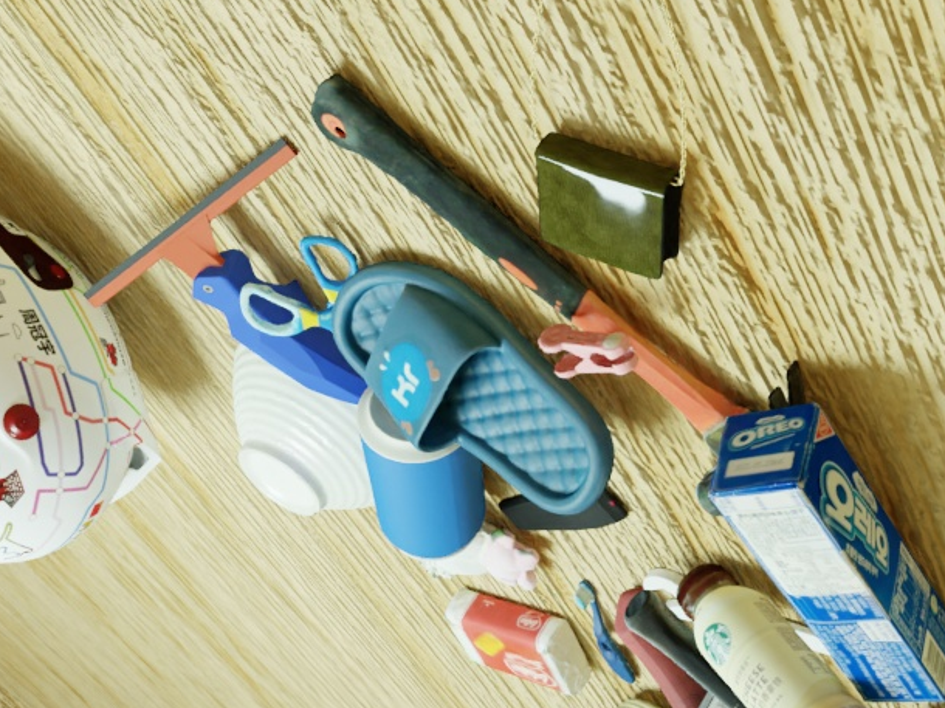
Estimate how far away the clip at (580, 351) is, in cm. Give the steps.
Edges: (544, 353), (631, 347)
Physical size parallel to the image plane: about 4.7 cm
Size in pixels = sqrt((631 - 544)^2 + (353 - 347)^2) = 87 px
Focal length: about 1420 px
Distance = focal length * physical size / size in pixels = 1420 * 4.7 / 87 = 76.7 cm
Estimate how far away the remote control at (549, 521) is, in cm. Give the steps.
Edges: (506, 517), (626, 505)
Physical size parallel to the image plane: about 8.5 cm
Size in pixels = sqrt((626 - 506)^2 + (517 - 505)^2) = 121 px
Distance = focal length * physical size / size in pixels = 1420 * 8.5 / 121 = 99.8 cm
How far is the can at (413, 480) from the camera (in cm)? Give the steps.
Edges: (367, 392), (454, 554)
Physical size parallel to the image plane: about 12.7 cm
Size in pixels = sqrt((454 - 367)^2 + (554 - 392)^2) = 184 px
Distance = focal length * physical size / size in pixels = 1420 * 12.7 / 184 = 98.0 cm
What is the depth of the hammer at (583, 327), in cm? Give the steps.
Edges: (334, 75), (758, 508)
Physical size parallel to the image plane: about 33.5 cm
Size in pixels = sqrt((758 - 334)^2 + (508 - 75)^2) = 606 px
Distance = focal length * physical size / size in pixels = 1420 * 33.5 / 606 = 78.5 cm
